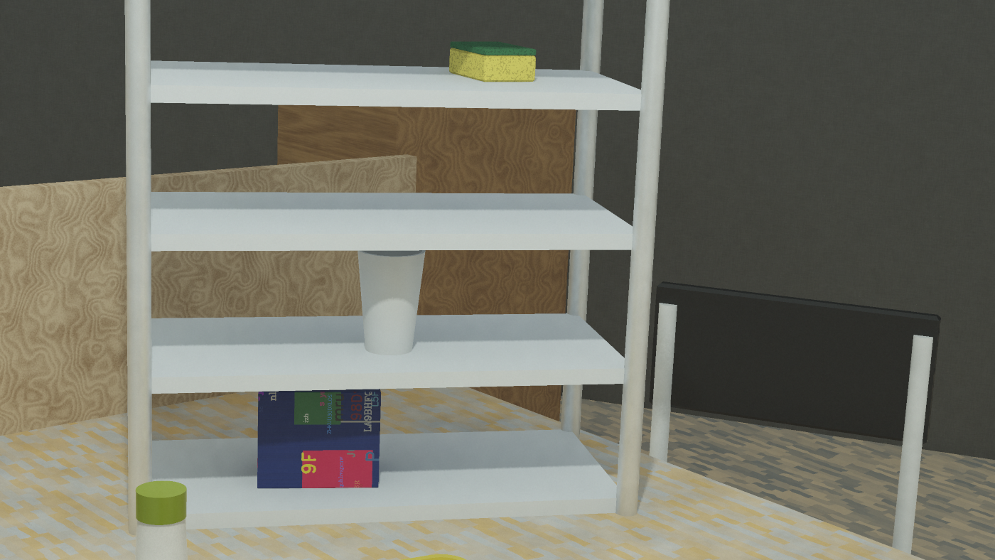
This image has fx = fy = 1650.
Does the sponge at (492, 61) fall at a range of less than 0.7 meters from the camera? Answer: No.
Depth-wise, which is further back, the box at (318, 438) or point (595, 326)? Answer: Looking at the box at (318, 438) and point (595, 326), the one further back is point (595, 326).
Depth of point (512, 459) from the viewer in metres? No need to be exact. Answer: Measured from the camera, point (512, 459) is 1.7 meters away.
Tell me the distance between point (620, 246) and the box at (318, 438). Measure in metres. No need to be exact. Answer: A string stretched from point (620, 246) to the box at (318, 438) would measure 0.3 meters.
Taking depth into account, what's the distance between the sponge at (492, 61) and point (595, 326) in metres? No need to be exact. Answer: A straight line from the sponge at (492, 61) to point (595, 326) would be 3.2 meters long.
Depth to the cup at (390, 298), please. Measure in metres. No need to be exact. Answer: The cup at (390, 298) is at a depth of 1.6 meters.
